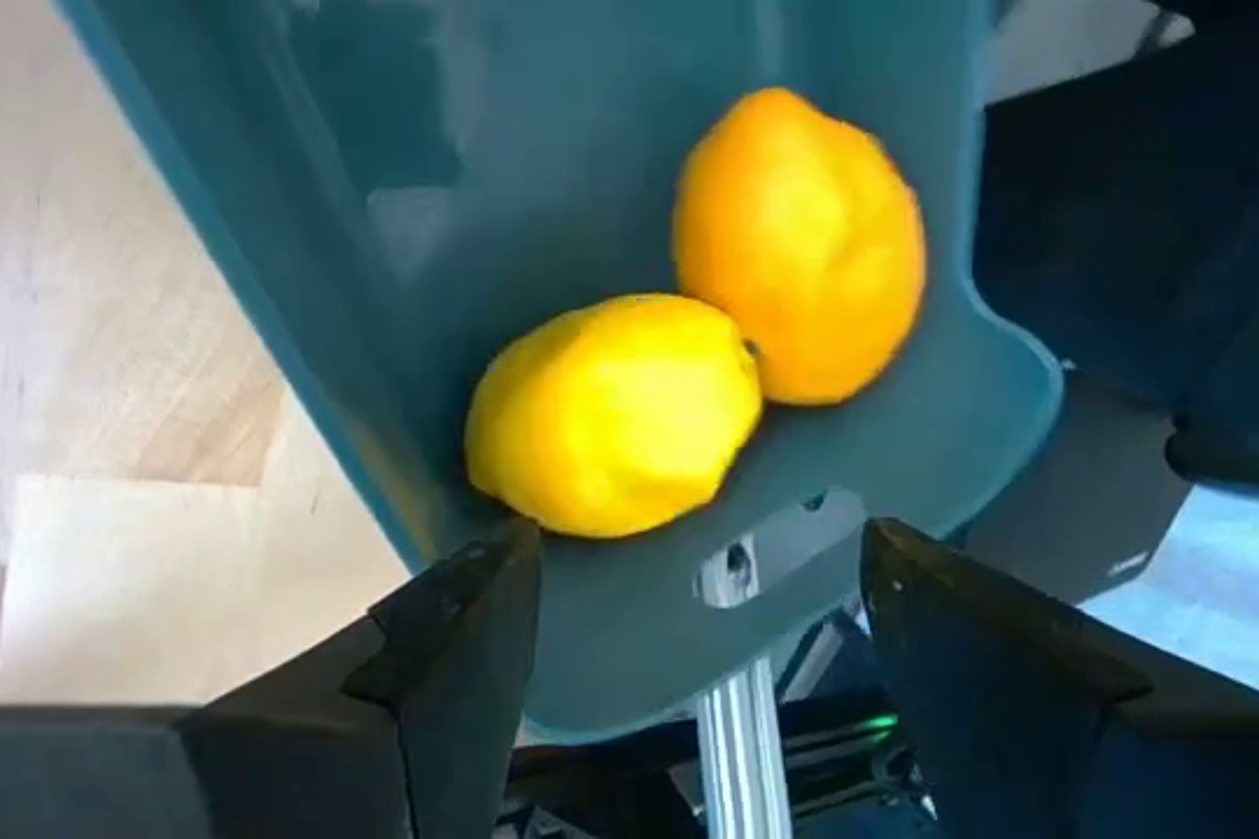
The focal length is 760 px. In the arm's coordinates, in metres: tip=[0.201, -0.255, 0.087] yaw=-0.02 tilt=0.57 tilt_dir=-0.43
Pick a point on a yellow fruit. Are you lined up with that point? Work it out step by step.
Yellow fruit: pixel (619, 395)
Going straight down, the gripper lands at: (555, 397)
Gap right in the image ≈ 0.011 m
Gap up in the image ≈ 0.000 m
Image right, in the arm's axes = (cos(yaw), sin(yaw)) = (cos(-0.02), sin(-0.02)) = (1.000, -0.020)
Image up, in the arm's axes = (-sin(yaw), cos(yaw)) = (0.020, 1.000)
Move = gap right * image right + gap up * image up = 0.011 * (1.000, -0.020) + 0.000 * (0.020, 1.000) = (0.011, 0.000) m
New position = tip + move = (0.201, -0.255) + (0.011, 0.000) = (0.212, -0.255) m
Length of the move = sqrt(0.011^2 + 0.000^2) = 0.011 m
Lined up (within 0.02 m)? 0.011 < 0.02, so yes
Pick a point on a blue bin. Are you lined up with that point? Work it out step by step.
Blue bin: pixel (420, 150)
Going straight down, the gripper lands at: (555, 397)
Gap right in the image ≈ -0.009 m
Gap up in the image ≈ 0.041 m
Image right, in the arm's axes = (cos(yaw), sin(yaw)) = (cos(-0.02), sin(-0.02)) = (1.000, -0.020)
Image up, in the arm's axes = (-sin(yaw), cos(yaw)) = (0.020, 1.000)
Move = gap right * image right + gap up * image up = -0.009 * (1.000, -0.020) + 0.041 * (0.020, 1.000) = (-0.008, 0.041) m
New position = tip + move = (0.201, -0.255) + (-0.008, 0.041) = (0.193, -0.214) m
Length of the move = sqrt((-0.008)^2 + 0.041^2) = 0.042 m
Lined up (within 0.02 m)? 0.042 >= 0.02, so no
